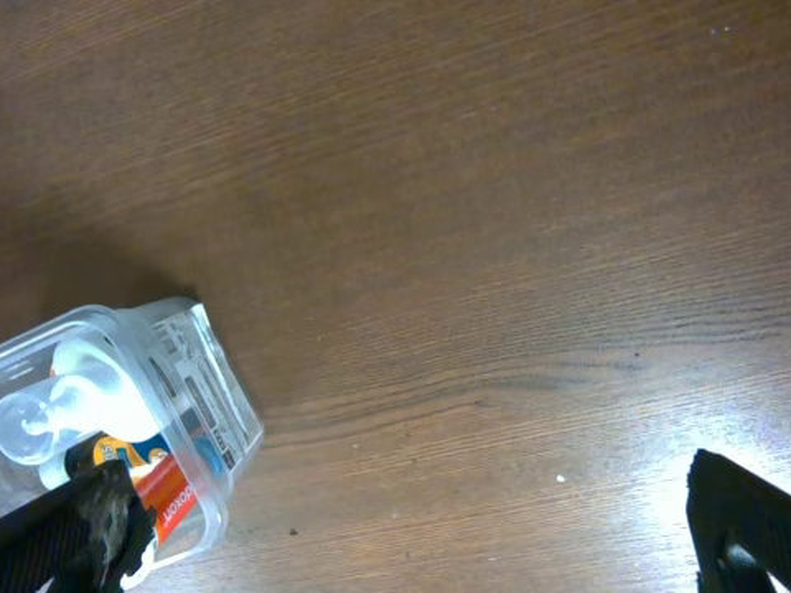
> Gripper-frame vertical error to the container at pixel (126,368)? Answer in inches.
2.4 in down
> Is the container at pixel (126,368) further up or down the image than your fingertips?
up
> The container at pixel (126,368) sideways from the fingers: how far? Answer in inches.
4.8 in left
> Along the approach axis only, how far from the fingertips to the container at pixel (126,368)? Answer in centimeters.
about 13.7 cm
